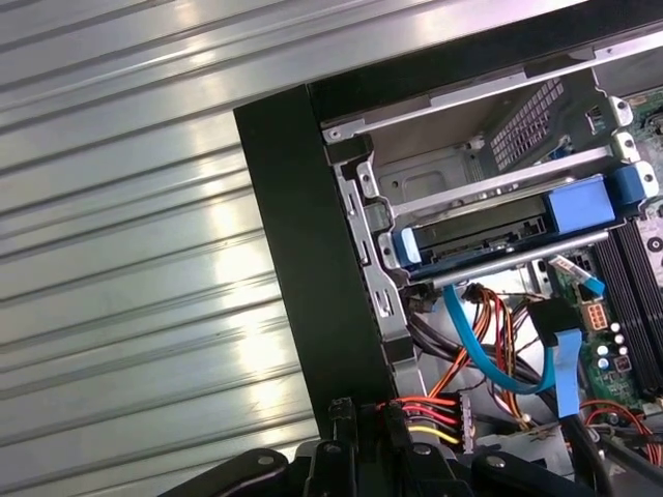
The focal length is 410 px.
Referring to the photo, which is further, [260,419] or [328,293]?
[260,419]

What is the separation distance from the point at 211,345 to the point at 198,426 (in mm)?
70

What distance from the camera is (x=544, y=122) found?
248mm

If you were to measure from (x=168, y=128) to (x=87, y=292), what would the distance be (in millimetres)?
166

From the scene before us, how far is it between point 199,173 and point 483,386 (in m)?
0.305

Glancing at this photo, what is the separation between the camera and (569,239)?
0.655ft

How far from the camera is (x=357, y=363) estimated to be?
0.577ft

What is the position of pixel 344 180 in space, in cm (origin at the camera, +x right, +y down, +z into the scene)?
(0.6, -3.3, 18.6)

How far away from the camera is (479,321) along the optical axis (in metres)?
0.283

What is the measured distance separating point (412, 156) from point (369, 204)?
0.168 meters

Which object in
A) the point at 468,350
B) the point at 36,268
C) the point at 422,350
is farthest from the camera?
the point at 36,268

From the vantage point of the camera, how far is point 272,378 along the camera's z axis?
0.351 meters

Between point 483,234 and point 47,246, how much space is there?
0.377 meters

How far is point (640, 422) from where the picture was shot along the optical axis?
0.289 m

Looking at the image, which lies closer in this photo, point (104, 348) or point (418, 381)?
point (418, 381)

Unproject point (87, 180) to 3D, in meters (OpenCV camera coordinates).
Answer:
(-0.225, -0.067, 0.375)

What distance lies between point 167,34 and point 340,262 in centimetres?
33.1

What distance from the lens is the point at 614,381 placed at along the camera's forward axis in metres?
0.316

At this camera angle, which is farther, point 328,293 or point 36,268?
point 36,268

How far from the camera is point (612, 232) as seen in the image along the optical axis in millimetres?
319

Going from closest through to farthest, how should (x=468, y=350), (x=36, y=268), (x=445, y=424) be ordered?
(x=445, y=424)
(x=468, y=350)
(x=36, y=268)

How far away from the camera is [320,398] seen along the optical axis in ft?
0.576

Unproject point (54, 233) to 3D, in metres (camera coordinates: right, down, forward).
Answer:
(-0.254, -0.018, 0.372)
